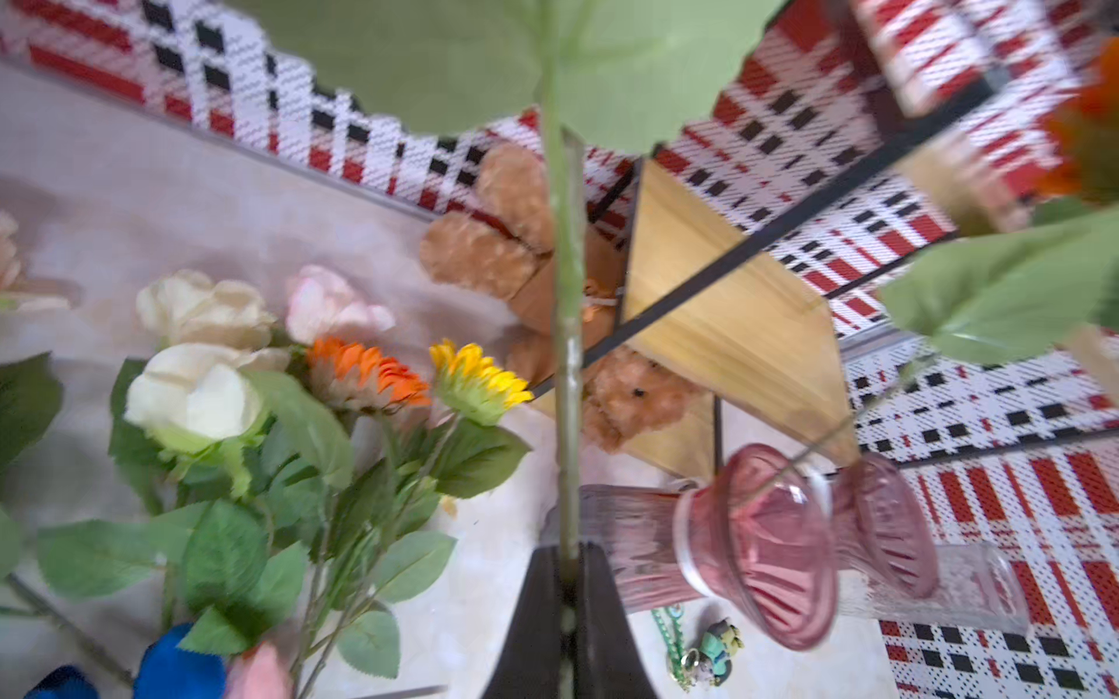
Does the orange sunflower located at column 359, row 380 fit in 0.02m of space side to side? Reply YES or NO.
NO
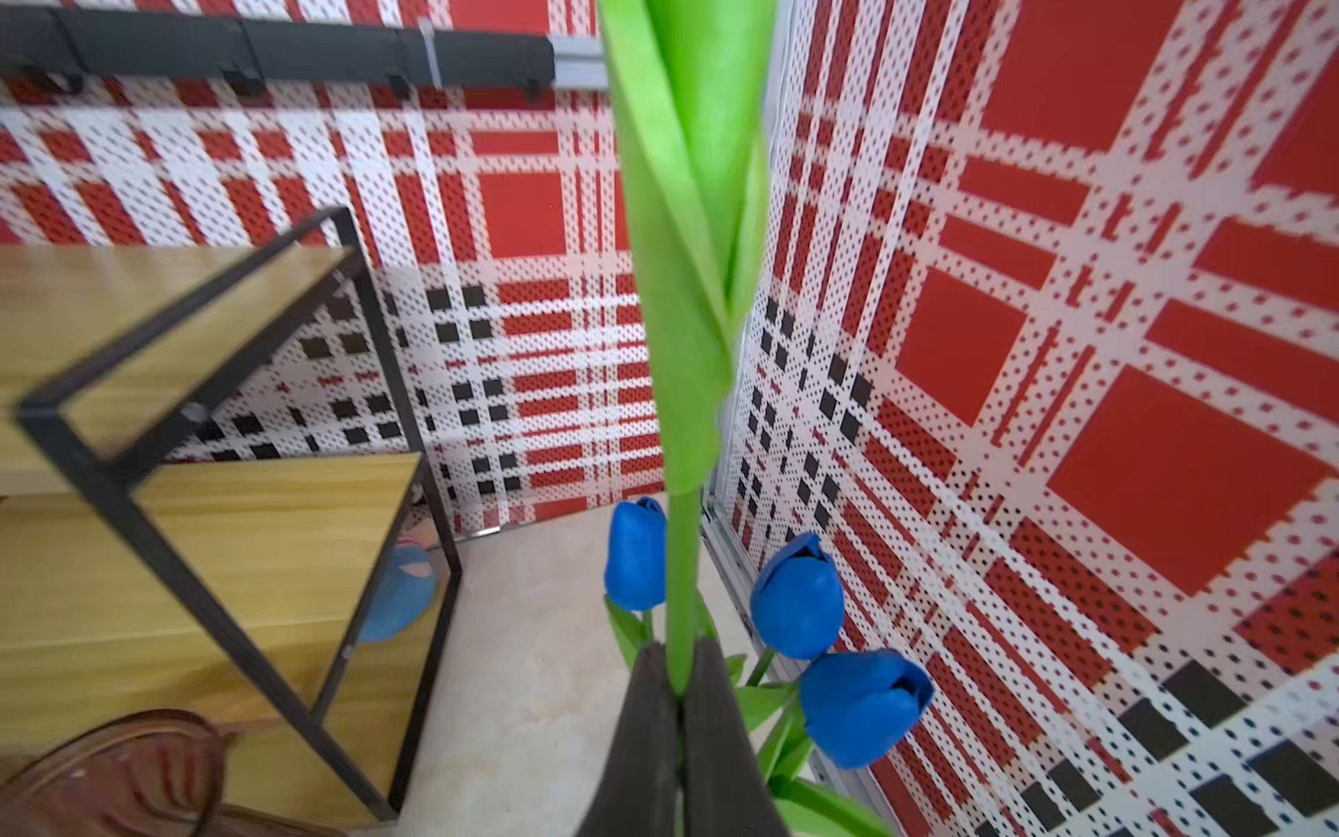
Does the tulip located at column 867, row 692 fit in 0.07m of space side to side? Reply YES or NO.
YES
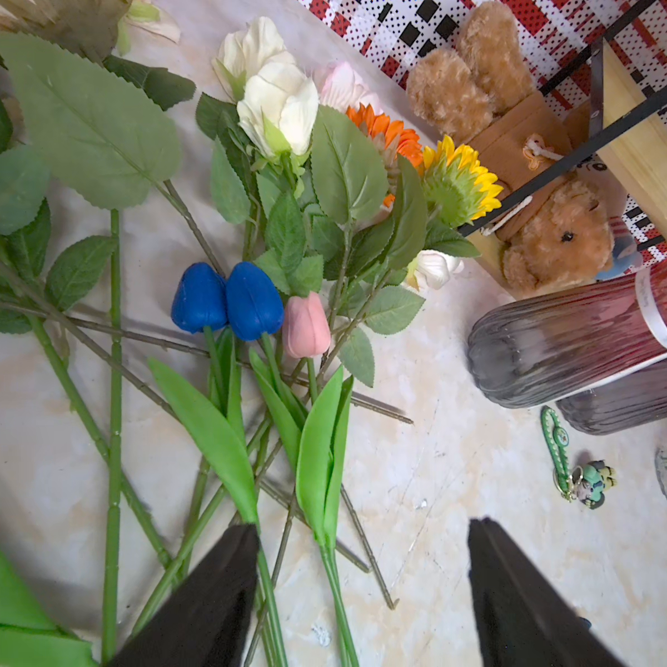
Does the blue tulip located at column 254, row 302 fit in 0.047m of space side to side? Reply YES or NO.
YES
